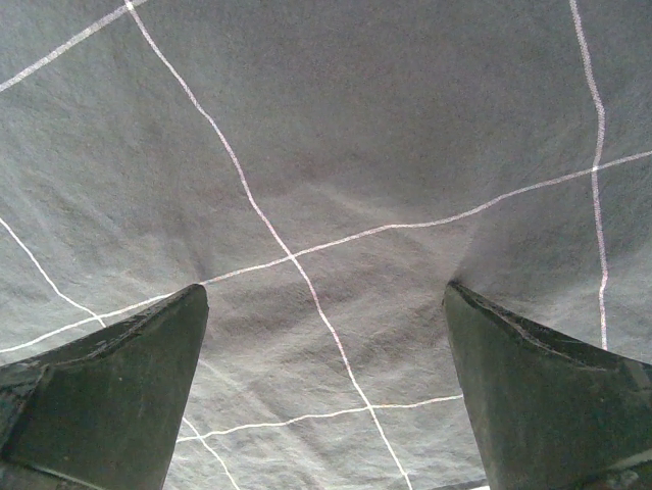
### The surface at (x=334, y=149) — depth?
0.119 metres

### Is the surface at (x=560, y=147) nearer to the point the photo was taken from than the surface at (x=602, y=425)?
no

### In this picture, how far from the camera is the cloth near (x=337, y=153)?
0.119 metres

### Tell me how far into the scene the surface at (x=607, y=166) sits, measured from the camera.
0.113 metres

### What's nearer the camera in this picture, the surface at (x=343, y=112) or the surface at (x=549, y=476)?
the surface at (x=549, y=476)

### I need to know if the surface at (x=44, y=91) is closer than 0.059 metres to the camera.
no

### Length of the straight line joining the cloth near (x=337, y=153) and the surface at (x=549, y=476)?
0.095 metres

